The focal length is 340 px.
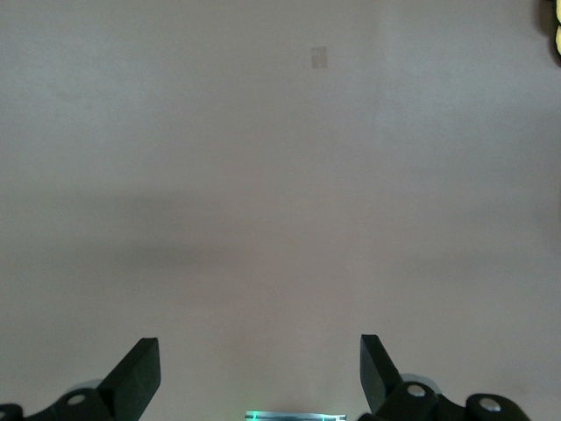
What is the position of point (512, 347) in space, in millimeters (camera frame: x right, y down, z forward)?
(420, 244, 616)

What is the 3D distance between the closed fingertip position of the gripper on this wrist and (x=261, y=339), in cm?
47.6

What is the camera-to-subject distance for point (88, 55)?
50.4cm

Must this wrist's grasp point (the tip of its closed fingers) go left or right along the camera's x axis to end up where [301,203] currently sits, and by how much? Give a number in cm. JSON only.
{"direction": "right", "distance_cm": 3.9}

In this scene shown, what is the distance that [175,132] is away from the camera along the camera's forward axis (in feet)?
1.738

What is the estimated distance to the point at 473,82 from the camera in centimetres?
51.6

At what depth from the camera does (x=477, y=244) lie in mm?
572

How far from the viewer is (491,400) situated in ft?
0.310

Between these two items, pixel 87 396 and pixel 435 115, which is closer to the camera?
pixel 87 396

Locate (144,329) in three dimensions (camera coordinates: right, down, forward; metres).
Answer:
(-0.249, 0.206, 0.604)

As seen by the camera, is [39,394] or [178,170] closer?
[178,170]

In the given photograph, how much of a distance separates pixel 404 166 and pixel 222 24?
352 millimetres

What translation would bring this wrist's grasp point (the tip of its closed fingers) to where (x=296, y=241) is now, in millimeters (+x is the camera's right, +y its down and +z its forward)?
(33, -17, 405)

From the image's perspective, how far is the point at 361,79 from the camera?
0.514m

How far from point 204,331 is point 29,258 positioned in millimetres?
324

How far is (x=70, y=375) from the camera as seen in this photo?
0.624 meters

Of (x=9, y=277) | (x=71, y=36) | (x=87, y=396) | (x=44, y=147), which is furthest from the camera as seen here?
(x=9, y=277)

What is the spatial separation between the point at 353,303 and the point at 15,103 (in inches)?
24.90

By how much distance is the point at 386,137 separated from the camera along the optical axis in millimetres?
533

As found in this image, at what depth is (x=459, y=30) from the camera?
500 millimetres

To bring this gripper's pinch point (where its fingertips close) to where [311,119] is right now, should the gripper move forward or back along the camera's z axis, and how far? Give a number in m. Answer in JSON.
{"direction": "forward", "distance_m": 0.362}

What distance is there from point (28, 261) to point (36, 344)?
0.158 meters

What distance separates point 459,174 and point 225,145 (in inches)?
14.91

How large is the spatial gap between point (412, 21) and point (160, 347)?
0.679 m

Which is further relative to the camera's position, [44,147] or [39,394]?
[39,394]

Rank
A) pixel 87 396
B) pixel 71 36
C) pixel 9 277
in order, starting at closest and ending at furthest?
pixel 87 396
pixel 71 36
pixel 9 277

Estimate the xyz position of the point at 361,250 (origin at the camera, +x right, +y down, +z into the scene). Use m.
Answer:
(0.132, 0.061, 0.573)
